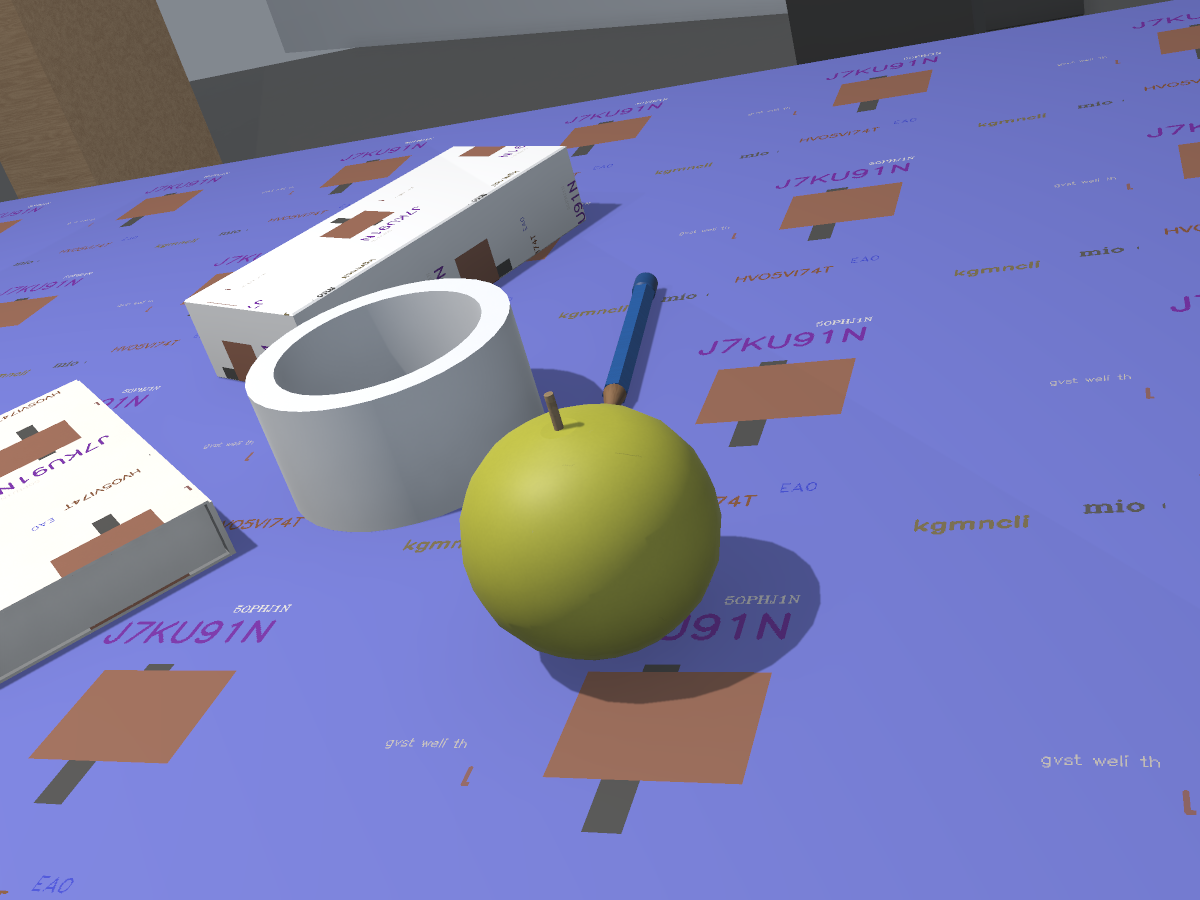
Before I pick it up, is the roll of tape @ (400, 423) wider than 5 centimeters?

Yep

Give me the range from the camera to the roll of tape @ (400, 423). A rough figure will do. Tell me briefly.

Maybe 42 centimeters.

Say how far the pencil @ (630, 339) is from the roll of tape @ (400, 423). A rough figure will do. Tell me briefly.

Around 11 centimeters.

